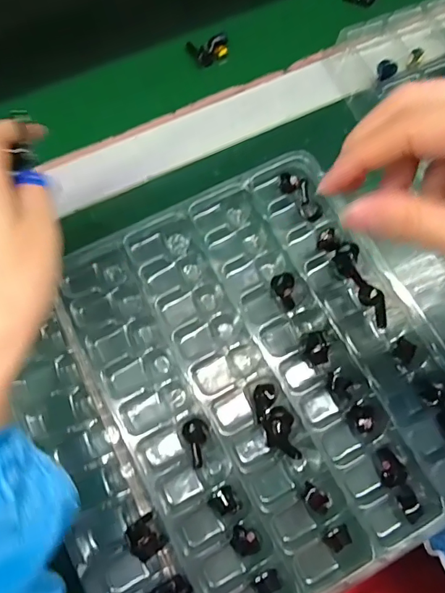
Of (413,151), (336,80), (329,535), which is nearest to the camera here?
(413,151)

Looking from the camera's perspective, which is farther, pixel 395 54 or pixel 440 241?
pixel 395 54

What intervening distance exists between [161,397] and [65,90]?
52.6cm

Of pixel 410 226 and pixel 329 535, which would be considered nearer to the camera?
pixel 410 226

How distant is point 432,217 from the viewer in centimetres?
17.2

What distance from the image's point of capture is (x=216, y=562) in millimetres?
266

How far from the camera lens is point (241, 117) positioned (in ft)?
1.21

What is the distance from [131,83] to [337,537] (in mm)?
626

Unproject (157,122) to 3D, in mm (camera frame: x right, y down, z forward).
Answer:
(-52, -140, 366)

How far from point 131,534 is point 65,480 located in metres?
0.05

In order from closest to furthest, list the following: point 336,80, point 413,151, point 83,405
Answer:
point 413,151
point 83,405
point 336,80

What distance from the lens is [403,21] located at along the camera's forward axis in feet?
1.26

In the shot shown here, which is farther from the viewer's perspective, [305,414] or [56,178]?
[56,178]

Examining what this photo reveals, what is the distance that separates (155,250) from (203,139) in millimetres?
112

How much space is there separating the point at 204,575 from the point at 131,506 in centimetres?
5.8

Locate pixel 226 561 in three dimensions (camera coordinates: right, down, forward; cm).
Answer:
(0.2, 15.6, 26.7)

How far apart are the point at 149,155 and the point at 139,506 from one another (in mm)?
257

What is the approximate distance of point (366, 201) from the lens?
0.585ft

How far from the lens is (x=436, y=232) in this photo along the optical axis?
0.17 m

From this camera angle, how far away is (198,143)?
0.37 metres

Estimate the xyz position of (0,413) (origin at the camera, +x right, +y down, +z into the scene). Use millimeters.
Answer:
(-97, 51, 199)

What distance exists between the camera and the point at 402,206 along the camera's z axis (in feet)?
0.57

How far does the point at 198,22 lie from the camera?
35.26 inches
